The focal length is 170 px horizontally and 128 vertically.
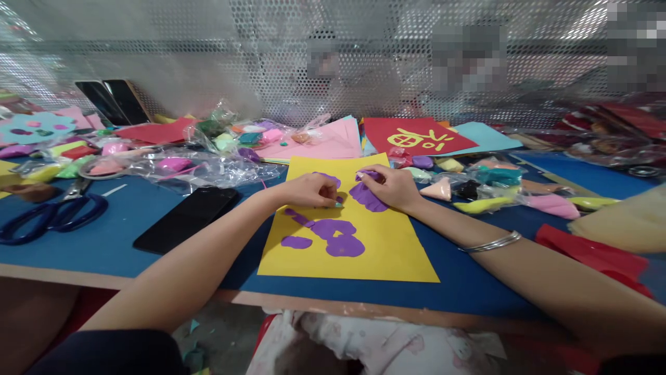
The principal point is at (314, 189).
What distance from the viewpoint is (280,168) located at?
0.356 m

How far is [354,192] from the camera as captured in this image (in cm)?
31.2

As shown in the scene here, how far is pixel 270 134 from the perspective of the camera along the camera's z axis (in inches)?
18.11

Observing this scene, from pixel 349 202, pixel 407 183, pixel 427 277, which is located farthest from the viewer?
pixel 349 202

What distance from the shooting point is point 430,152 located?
38.9 centimetres

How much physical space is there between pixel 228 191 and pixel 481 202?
1.381 ft

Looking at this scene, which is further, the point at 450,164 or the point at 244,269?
the point at 450,164

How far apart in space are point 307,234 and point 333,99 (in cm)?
60.8

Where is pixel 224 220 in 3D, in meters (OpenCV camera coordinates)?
(-0.101, 0.046, 0.186)

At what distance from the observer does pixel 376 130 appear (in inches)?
19.25

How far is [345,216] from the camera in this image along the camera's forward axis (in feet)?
0.874

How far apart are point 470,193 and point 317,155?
12.13 inches

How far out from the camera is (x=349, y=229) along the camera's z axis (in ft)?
0.807

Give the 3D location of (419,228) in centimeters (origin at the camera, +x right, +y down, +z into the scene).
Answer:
(15.7, 7.8, 24.7)

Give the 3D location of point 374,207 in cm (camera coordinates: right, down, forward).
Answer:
(10.3, 4.0, 28.2)

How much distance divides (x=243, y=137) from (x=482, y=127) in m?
0.623

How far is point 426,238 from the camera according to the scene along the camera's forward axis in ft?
0.765

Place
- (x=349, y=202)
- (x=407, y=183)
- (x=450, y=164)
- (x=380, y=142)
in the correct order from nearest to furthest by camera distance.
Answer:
(x=407, y=183)
(x=349, y=202)
(x=450, y=164)
(x=380, y=142)

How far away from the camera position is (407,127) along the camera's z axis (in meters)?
0.480

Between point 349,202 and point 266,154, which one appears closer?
point 349,202

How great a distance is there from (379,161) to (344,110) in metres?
0.372

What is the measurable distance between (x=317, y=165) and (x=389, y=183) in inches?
6.57

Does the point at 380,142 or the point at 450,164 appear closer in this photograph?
the point at 450,164
